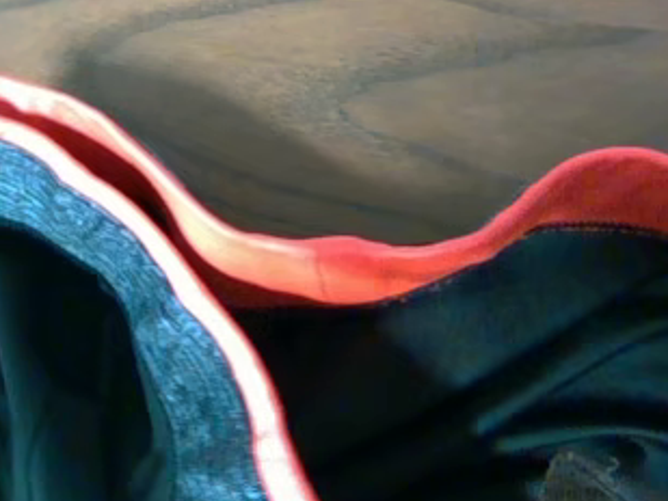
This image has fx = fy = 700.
Q1. What's the z-distance of the point at (x=269, y=227) from the camera? Report lengths in centimetres.
A1. 25.3 centimeters.

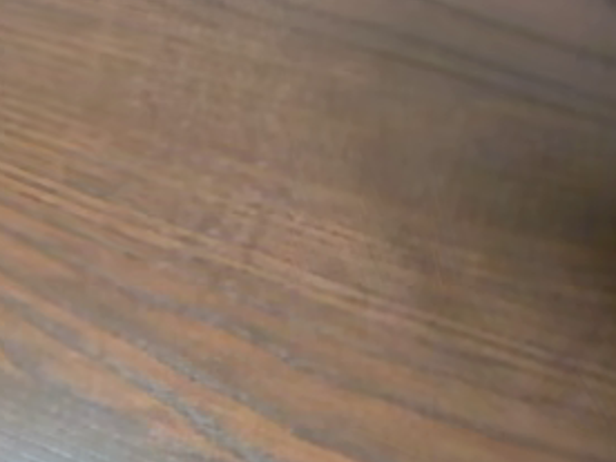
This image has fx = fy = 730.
Q2. What's the z-distance of the point at (x=248, y=385) from the camera? Report lengths in centimetres.
A2. 31.3 centimeters.

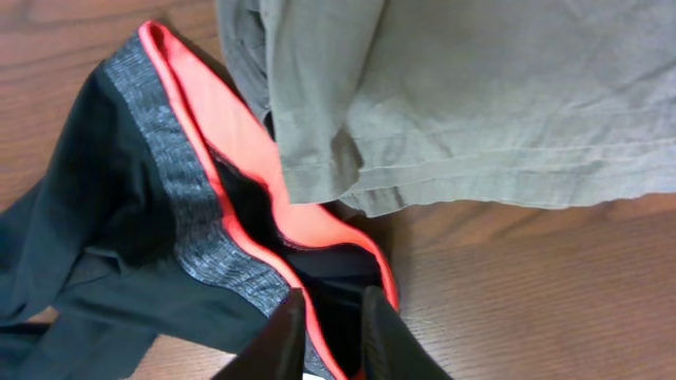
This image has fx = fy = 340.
Q3. What's the z-distance of the point at (x=584, y=198) from the camera? Report lengths in centimetres.
A3. 19.6 centimeters.

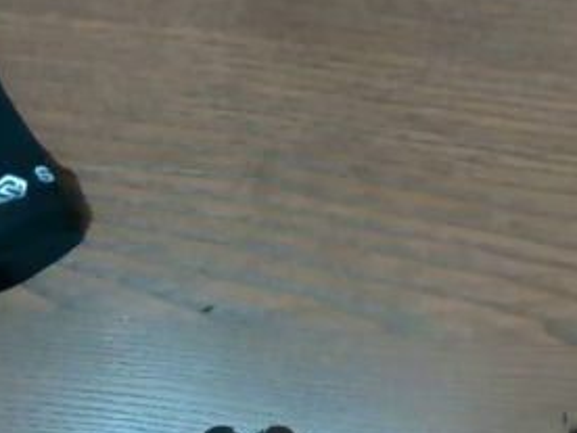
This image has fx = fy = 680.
Q4. What's the z-distance of the point at (x=504, y=268) from the camera? Report lengths in centimetres.
A4. 34.1 centimeters.

